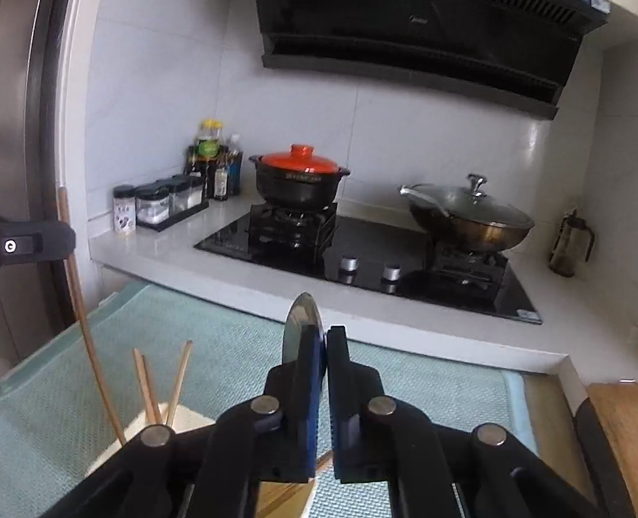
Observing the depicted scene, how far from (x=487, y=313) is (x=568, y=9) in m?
0.706

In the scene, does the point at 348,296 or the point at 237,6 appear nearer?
the point at 348,296

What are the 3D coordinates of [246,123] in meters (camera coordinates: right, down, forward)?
(-0.244, -0.450, 1.101)

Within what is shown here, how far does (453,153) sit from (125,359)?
0.995 meters

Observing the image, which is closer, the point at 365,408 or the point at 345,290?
the point at 365,408

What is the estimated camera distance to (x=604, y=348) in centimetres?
52.5

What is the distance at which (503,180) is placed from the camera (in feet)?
3.184

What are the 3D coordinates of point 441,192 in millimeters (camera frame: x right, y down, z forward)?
(287, -152, 781)

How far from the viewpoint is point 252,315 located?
63.6 centimetres

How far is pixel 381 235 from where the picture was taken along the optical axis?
965 millimetres

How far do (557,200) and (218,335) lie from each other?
104.8cm

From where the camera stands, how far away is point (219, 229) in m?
0.858

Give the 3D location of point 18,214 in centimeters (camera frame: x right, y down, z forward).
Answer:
(-80.7, -10.4, 68.5)

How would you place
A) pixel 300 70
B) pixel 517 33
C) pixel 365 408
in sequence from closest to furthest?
pixel 365 408 → pixel 517 33 → pixel 300 70

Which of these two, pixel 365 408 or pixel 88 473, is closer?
pixel 365 408

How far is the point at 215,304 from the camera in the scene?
0.649 m

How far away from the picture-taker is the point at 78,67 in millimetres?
512

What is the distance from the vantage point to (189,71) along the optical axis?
0.897m

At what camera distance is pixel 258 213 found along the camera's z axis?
2.789ft

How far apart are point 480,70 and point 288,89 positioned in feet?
1.936

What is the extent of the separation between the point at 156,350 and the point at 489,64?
0.987m

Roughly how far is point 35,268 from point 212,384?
26.15 inches

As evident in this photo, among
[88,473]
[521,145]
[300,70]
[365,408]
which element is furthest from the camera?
[300,70]
